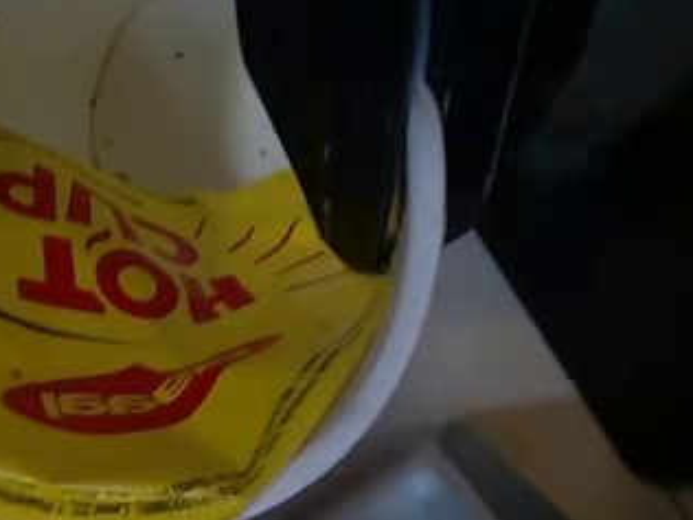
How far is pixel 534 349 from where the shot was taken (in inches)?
26.19

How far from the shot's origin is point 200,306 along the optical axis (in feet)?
0.446

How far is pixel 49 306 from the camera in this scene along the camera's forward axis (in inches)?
4.71

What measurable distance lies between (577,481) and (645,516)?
0.200ft

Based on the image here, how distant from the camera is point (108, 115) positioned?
0.179m

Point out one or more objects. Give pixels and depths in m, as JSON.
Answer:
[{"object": "Hot Cup noodle cup", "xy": [42, 257], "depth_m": 0.127}]

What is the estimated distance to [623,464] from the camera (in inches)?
26.20

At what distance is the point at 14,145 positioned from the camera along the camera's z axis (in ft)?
0.476

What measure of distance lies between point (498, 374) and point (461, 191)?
0.597m

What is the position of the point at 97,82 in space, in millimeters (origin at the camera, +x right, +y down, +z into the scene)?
(-50, -35, 176)

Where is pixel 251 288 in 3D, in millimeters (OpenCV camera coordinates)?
(-16, 5, 144)

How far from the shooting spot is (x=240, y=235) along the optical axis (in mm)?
157

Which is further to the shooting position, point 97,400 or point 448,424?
point 448,424

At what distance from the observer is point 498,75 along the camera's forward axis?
74mm
